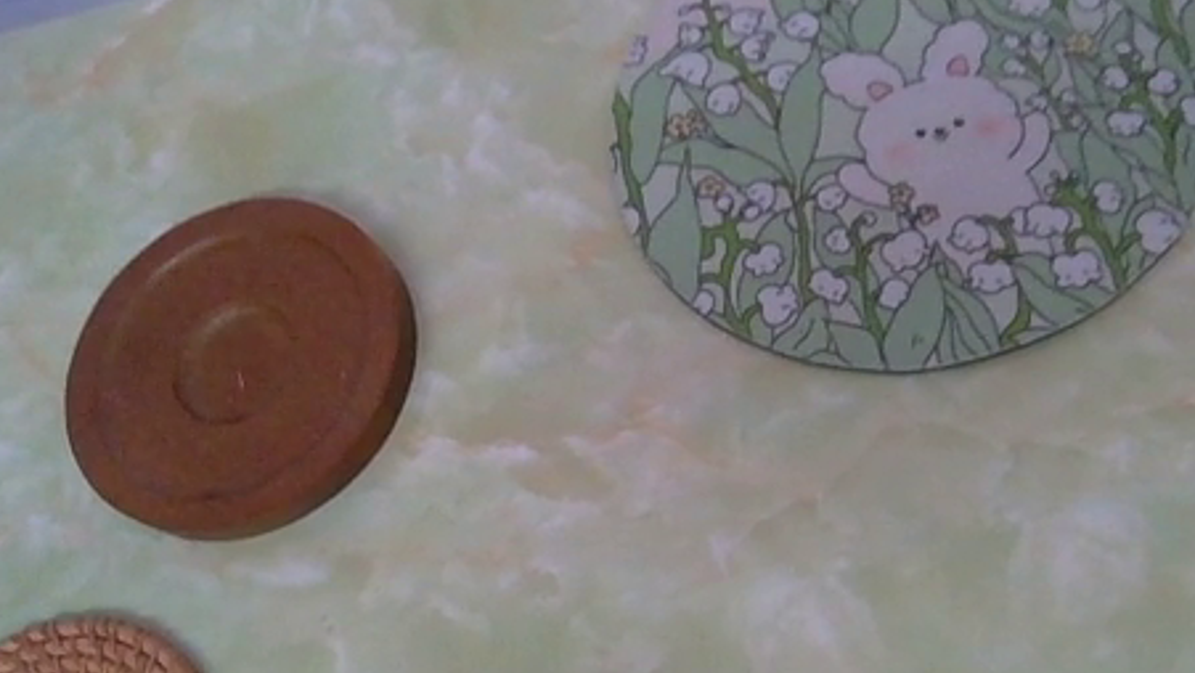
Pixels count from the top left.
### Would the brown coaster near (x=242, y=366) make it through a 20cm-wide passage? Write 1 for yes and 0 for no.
1

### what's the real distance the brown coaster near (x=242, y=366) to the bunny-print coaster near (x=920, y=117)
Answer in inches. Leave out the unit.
8.6

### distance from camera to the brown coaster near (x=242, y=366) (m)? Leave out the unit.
0.311

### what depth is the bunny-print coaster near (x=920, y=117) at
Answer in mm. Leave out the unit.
309

